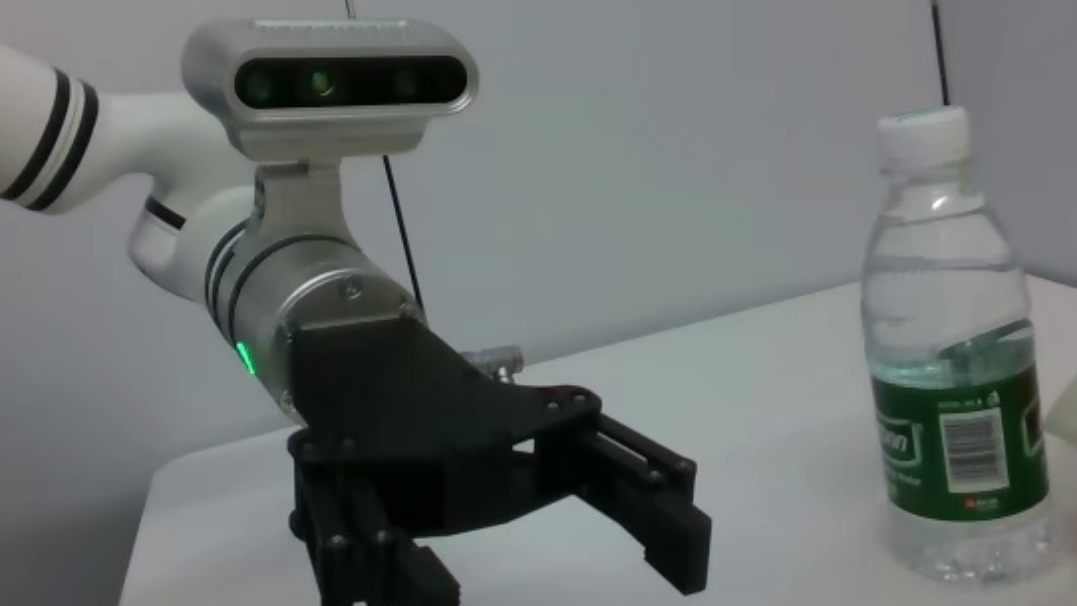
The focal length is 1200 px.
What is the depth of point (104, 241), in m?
0.792
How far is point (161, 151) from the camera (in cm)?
51.1
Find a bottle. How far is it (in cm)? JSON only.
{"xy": [956, 384], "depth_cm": 43.9}
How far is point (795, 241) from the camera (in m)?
0.887
